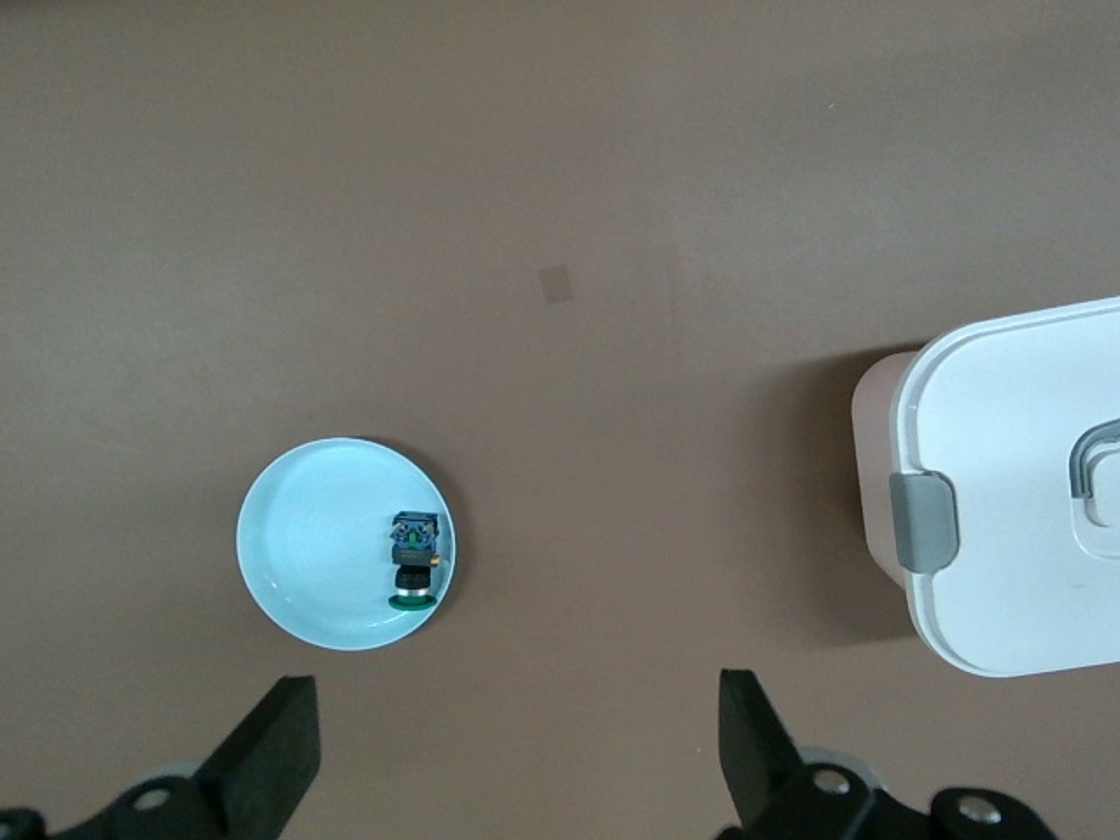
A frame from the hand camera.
Is the plate small enough across to fit a 10 centimeters opening?
a: Yes
b: No
Answer: b: No
The plate vs the container, which is nearer the lens?
a: the container
b: the plate
Answer: a: the container
